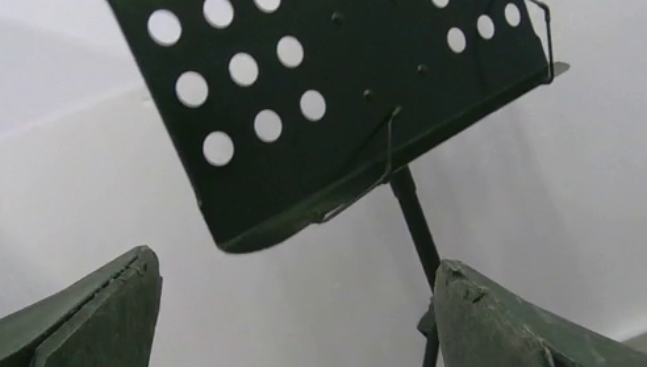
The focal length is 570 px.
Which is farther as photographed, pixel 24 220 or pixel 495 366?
pixel 24 220

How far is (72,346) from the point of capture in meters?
0.091

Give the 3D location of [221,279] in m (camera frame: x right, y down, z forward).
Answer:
(-0.142, 0.134, 0.783)

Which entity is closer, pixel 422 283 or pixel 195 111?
pixel 195 111

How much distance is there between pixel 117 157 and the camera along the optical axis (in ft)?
2.424

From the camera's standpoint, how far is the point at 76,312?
96 millimetres

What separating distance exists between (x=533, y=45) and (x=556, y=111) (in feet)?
0.752

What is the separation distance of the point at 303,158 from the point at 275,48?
0.272 ft

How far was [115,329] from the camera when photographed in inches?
4.40

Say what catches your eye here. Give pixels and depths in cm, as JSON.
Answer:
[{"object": "music stand", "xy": [316, 51], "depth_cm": 43.5}]

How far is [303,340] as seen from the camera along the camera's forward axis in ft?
2.654

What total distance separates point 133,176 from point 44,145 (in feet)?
0.396

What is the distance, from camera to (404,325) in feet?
2.678

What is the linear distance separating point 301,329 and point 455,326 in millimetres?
705

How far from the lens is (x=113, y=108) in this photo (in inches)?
28.60

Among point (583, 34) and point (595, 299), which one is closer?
point (583, 34)

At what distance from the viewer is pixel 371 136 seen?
1.489 feet

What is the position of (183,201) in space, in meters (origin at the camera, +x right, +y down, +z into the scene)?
(-0.188, 0.025, 0.757)
